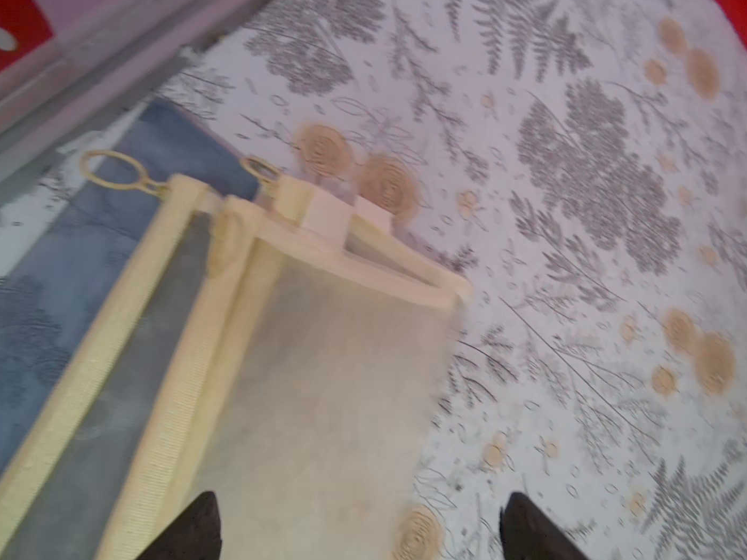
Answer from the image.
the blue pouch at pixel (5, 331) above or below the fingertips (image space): above
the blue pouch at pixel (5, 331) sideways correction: left by 15.0 cm
